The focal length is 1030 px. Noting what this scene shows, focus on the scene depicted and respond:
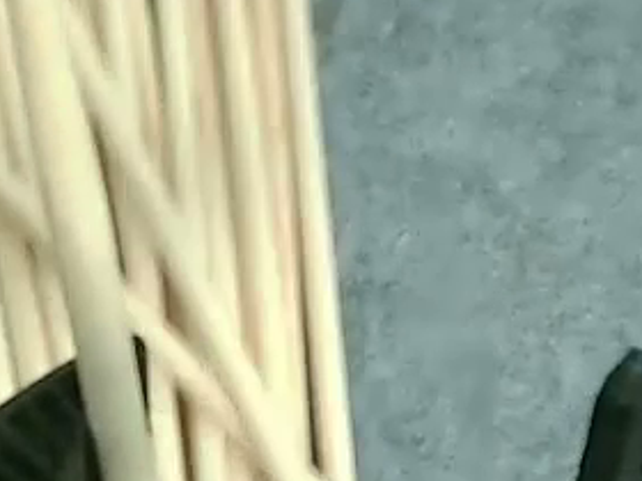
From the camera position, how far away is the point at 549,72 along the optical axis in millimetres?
218

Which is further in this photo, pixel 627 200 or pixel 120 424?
pixel 627 200

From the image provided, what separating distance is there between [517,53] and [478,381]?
6.8 cm

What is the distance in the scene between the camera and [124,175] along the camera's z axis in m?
0.188

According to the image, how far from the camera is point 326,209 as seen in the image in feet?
0.661

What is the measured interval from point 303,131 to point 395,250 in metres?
0.030

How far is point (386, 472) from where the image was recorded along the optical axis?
0.199 metres

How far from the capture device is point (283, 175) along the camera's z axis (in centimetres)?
19.9

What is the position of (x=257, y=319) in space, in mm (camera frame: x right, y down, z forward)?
(-12, 15, 193)

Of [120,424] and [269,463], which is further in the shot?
[269,463]

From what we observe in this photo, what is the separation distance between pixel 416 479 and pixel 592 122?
0.267 feet

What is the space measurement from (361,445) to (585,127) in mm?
80

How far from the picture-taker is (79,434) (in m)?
0.113

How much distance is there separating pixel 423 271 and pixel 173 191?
0.052 m

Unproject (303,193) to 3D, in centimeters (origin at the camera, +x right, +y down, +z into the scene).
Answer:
(-0.3, -0.9, 19.8)

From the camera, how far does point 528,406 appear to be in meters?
0.207

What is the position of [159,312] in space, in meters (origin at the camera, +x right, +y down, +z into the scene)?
(-0.030, 0.013, 0.188)

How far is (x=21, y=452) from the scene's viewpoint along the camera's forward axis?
0.107 metres

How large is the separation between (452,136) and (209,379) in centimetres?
7.0

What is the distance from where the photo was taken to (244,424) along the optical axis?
0.191 meters
